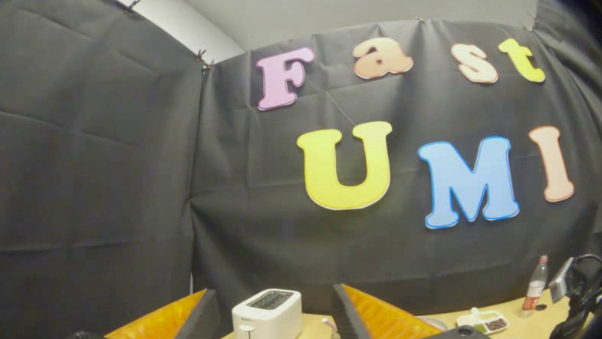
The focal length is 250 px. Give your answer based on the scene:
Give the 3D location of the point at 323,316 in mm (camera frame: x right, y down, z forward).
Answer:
(99, 598, 740)

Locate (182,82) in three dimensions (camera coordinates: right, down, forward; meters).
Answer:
(-0.604, -0.531, 1.103)

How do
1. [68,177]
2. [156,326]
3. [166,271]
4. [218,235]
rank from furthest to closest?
[218,235], [166,271], [68,177], [156,326]

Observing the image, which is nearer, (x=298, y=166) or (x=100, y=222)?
(x=100, y=222)

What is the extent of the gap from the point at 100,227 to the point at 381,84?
1.202 meters

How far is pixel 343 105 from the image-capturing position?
0.946 m

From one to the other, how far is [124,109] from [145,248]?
0.629 meters

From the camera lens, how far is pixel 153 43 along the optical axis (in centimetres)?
90.6

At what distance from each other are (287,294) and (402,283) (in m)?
0.390

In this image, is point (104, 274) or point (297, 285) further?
point (297, 285)

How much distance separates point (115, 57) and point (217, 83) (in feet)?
2.045

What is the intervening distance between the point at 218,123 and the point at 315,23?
6.101 feet

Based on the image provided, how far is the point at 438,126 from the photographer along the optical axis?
79.1 centimetres

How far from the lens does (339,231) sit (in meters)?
0.827

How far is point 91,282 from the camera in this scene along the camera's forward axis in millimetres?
488

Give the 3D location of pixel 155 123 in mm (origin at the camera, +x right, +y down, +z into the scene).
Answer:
(-618, -238, 906)

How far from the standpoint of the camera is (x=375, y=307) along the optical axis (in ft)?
0.369

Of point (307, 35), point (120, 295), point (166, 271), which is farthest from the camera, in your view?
point (307, 35)

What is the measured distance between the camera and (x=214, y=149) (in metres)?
1.094

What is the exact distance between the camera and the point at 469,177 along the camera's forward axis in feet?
2.328

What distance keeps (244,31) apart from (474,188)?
2602 mm

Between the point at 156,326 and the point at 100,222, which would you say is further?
the point at 100,222

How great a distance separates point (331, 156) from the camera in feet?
2.969
